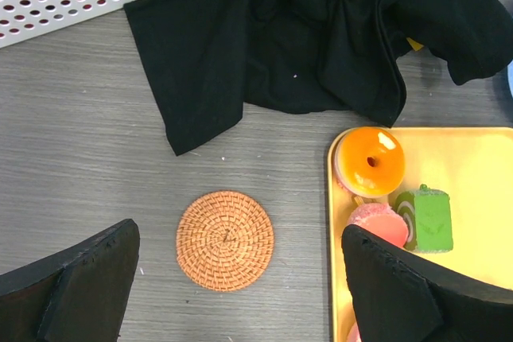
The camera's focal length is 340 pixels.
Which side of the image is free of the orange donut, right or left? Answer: left
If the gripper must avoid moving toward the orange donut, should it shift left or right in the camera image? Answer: left
